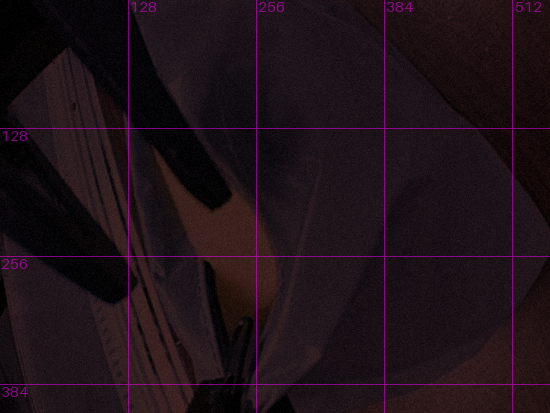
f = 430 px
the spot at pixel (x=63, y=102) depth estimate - 47.4 cm.
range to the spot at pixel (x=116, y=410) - 38.1 cm.
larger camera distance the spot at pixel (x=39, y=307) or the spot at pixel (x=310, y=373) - The spot at pixel (x=39, y=307).
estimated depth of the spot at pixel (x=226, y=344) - 10.1 cm.
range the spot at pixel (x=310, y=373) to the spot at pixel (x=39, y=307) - 61.3 cm.
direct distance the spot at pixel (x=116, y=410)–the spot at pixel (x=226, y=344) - 36.0 cm.
